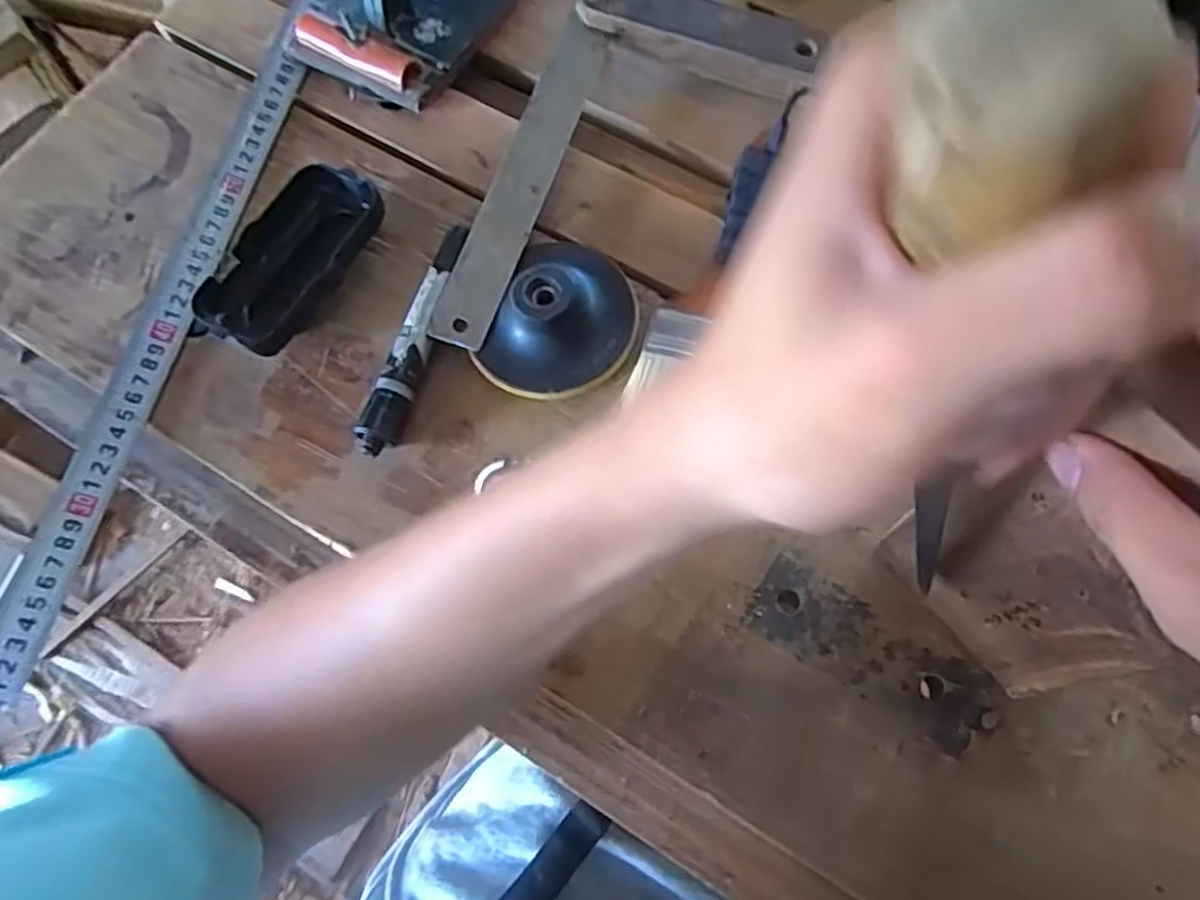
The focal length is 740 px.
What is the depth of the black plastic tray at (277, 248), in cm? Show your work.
Edges: (355, 172), (230, 340)
Physical span ≈ 11.2 cm
Apparent span = √((355 − 230)² + (340 − 172)²) = 209 px
Distance = focal length × physical span / apparent span = 740 × 11.2 / 209 = 39.7 cm
